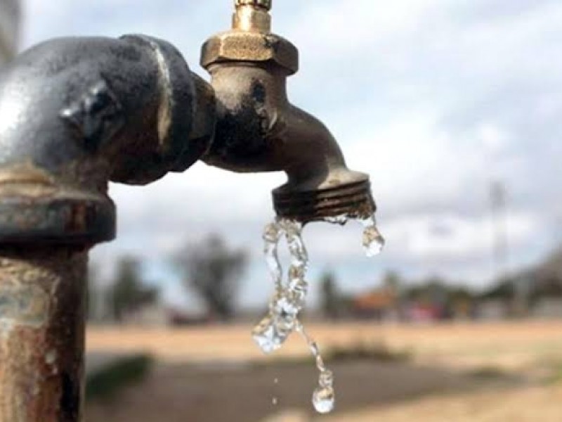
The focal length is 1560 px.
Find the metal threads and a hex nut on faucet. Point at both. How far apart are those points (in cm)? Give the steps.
Metal threads: at (326, 203), depth ≈ 41.9 cm
Hex nut on faucet: at (250, 49), depth ≈ 42.0 cm
Gap across the image ≈ 4.6 cm
Depth gap = 42.0 - 41.9 = 0.1 cm
Total distance = sqrt(gap across the image^2 + depth gap^2) = sqrt(4.6^2 + 0.1^2) = 4.6 cm
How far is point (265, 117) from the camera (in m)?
0.41
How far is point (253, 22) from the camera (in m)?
0.43
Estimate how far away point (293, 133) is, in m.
0.42
